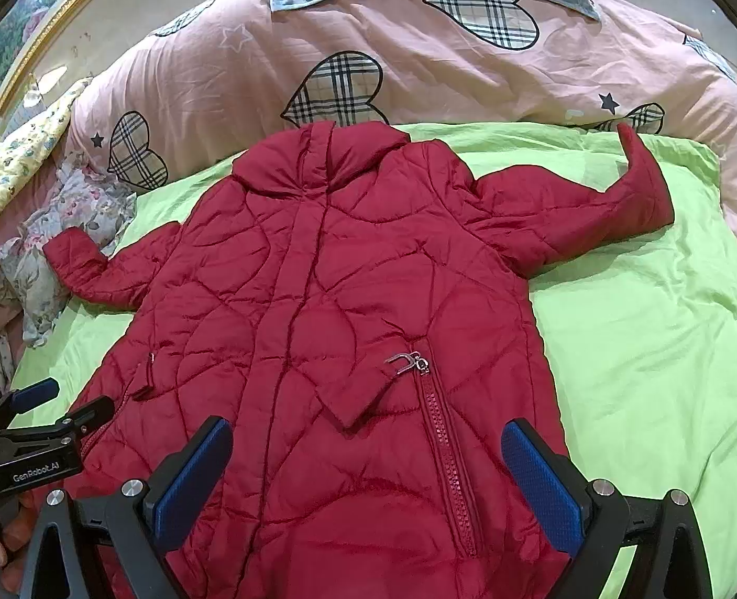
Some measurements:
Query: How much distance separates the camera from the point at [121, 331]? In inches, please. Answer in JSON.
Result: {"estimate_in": 15.4}
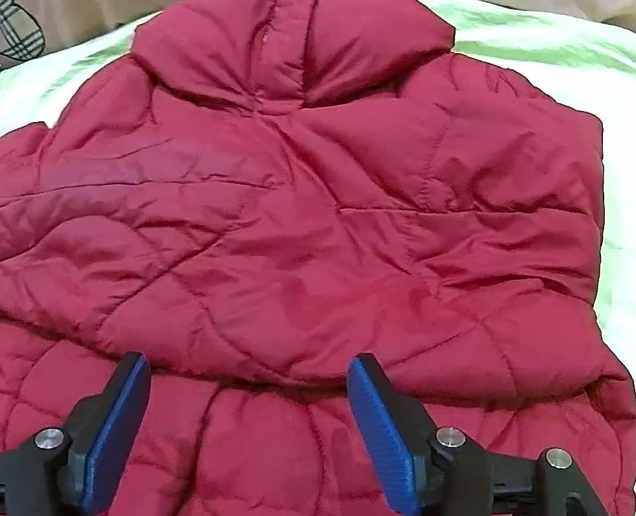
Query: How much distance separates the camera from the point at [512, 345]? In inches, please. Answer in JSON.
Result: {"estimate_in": 6.5}
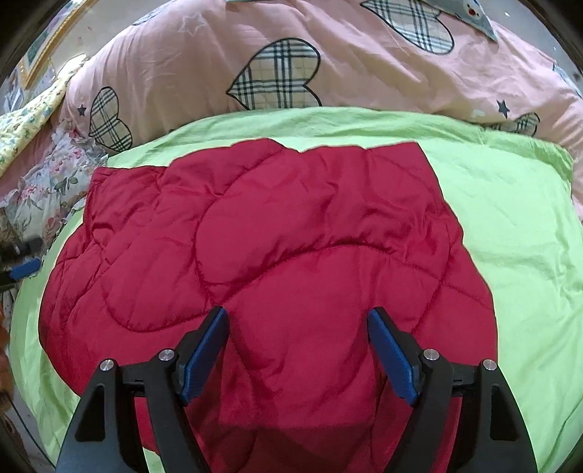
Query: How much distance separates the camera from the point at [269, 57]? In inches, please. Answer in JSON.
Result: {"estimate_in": 12.8}
